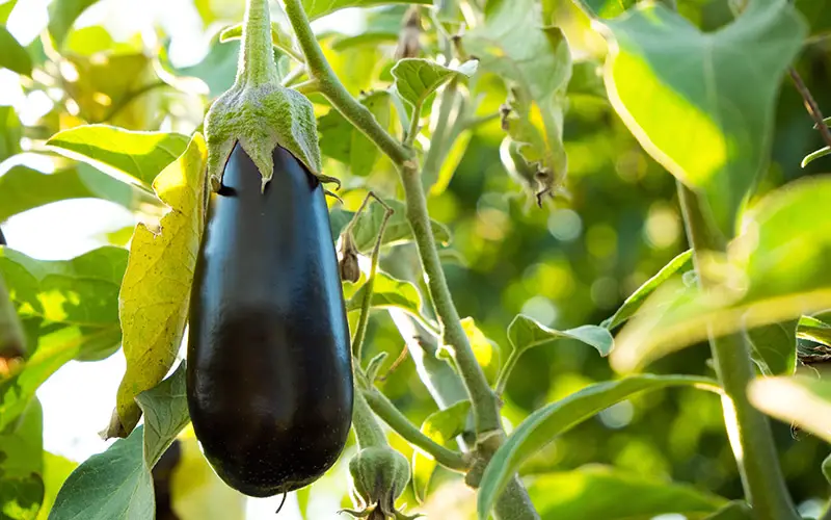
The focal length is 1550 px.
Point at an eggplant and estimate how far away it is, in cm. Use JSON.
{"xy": [268, 331], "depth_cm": 78.0}
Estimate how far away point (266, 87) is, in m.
0.874
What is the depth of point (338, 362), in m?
0.800
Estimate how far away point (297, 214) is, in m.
0.814
